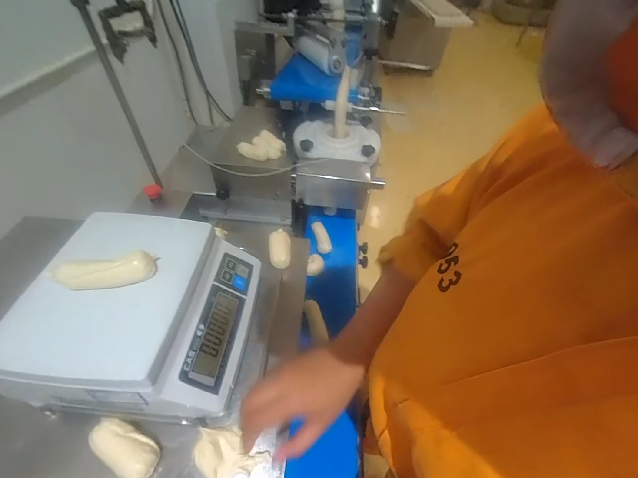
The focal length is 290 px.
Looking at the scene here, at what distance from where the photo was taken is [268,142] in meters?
0.853

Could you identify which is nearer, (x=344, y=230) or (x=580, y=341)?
(x=580, y=341)

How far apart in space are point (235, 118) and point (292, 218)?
16.49 inches

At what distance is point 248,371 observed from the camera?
441 millimetres

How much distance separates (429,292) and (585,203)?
12.5 centimetres

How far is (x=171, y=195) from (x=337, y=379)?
0.634 m

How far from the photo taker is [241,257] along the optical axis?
0.500 metres

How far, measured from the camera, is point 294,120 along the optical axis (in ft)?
3.247

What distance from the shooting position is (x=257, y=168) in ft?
2.604

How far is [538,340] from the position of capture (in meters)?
0.165

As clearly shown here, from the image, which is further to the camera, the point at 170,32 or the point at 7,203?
the point at 170,32

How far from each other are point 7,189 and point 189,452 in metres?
0.983

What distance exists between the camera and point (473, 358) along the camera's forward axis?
19.3cm

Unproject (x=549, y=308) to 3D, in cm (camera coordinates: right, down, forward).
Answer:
(13.2, 4.0, 16.8)

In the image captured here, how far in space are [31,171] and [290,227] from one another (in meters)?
0.774

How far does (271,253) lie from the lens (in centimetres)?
55.3

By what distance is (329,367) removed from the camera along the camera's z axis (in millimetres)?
321

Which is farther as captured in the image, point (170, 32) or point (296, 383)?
point (170, 32)

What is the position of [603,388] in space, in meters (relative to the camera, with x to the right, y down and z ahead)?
(0.138, 0.072, 0.142)

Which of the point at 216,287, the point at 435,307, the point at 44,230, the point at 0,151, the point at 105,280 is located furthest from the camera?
the point at 0,151

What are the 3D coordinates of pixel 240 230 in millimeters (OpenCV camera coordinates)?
(-253, -27, 943)

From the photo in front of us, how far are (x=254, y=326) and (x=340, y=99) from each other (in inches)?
26.37

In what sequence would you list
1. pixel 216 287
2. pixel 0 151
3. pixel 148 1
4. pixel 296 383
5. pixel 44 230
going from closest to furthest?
pixel 296 383
pixel 216 287
pixel 44 230
pixel 0 151
pixel 148 1
